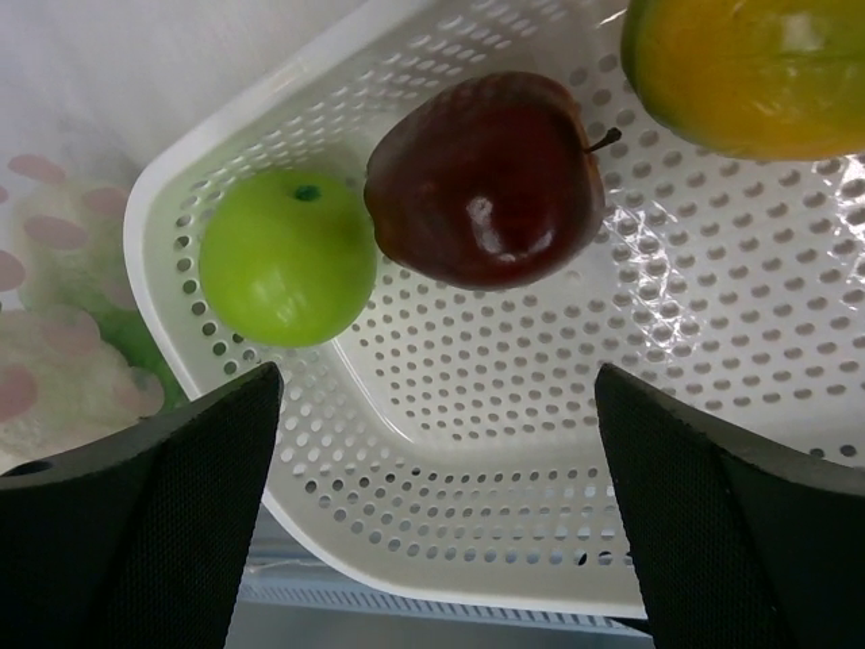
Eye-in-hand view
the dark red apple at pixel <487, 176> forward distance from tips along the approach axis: 6 cm
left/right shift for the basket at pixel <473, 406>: right by 2 cm
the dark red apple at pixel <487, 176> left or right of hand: right
